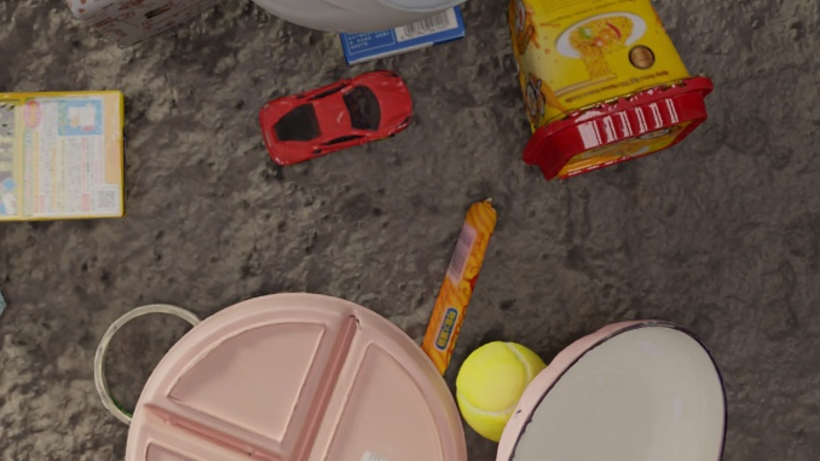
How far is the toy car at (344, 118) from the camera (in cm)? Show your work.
Edges: (262, 137), (410, 95)
True size ~ 10.6 cm
Size in the image = sqrt((410 - 262)**2 + (137 - 95)**2) = 154 px
Focal length ~ 1110 px
Depth = focal length * true size / size in the image = 1110 * 10.6 / 154 = 76.4 cm
